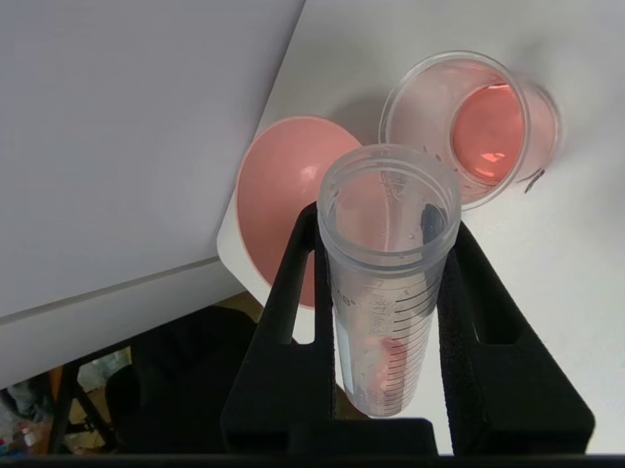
measured distance the point at (607, 235) to the point at (76, 207) (inches): 15.4
measured distance the point at (572, 43) to the point at (75, 69) (inches): 12.6
measured distance the point at (65, 337) to the point at (154, 392) (inches): 23.7
